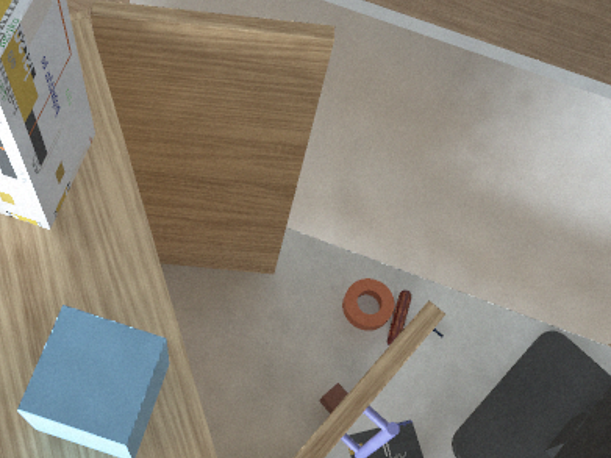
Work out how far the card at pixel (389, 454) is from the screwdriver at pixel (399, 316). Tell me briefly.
Roughly 6.6in.
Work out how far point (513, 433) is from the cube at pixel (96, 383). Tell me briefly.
Roughly 28.4in.
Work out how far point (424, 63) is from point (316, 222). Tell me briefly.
Roughly 22.9in.
